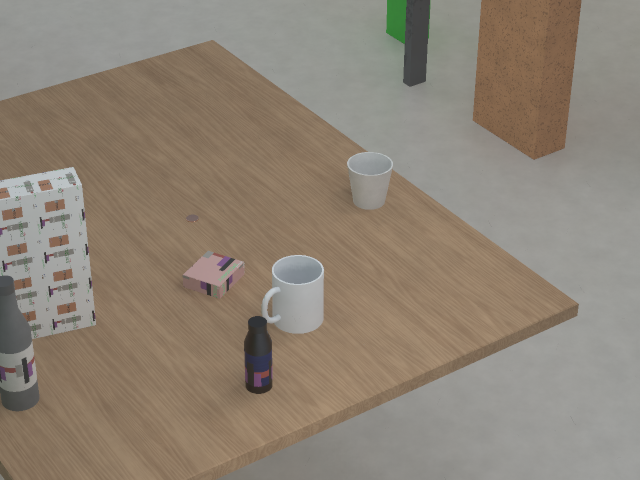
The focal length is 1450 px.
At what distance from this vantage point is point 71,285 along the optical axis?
7.930ft

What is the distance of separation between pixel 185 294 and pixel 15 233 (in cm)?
35.6

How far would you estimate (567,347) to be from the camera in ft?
11.676

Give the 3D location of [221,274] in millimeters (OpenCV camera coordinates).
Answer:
(-173, 61, 2558)

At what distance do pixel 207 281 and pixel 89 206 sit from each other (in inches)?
14.81

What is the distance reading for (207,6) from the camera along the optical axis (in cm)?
516.9

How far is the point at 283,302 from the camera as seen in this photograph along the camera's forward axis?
2435 mm

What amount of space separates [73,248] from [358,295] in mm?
509

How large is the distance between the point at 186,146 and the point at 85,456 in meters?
0.934

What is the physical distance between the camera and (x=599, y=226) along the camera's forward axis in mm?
4005

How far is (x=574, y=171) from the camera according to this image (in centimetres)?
424.6

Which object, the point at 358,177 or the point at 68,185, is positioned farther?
the point at 358,177

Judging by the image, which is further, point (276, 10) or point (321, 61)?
point (276, 10)

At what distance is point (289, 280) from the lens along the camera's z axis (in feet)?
8.205

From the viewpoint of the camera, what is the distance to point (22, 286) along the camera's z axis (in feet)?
7.817

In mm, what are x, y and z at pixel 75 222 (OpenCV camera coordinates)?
(-396, -28, 2355)

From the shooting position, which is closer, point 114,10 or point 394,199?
point 394,199

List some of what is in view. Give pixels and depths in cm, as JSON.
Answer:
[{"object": "bottle", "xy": [258, 356], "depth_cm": 228.9}]
